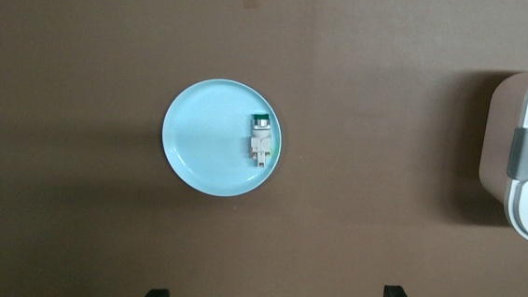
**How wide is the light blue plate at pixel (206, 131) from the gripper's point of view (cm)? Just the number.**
18.5

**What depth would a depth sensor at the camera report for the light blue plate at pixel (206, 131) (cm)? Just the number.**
57.4

